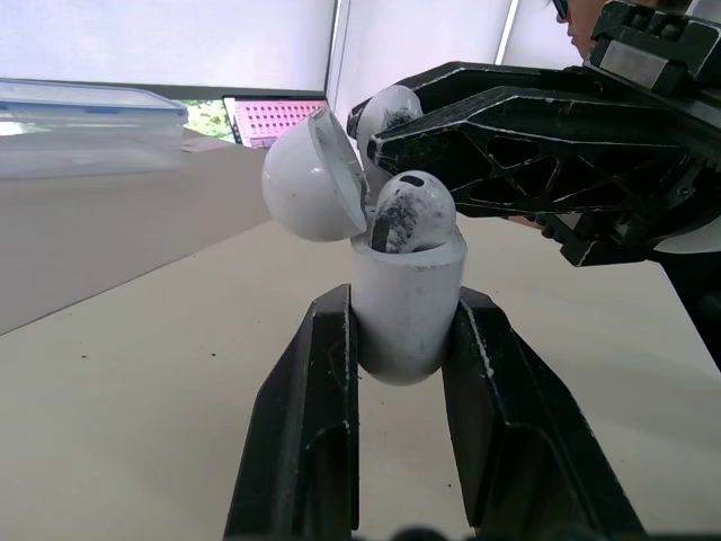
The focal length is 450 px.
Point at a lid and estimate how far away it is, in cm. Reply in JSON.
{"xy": [314, 180], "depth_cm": 6.6}
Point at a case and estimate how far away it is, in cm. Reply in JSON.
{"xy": [408, 304], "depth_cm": 7.3}
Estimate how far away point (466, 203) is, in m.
0.097
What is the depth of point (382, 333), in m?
0.076
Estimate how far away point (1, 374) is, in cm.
19.7
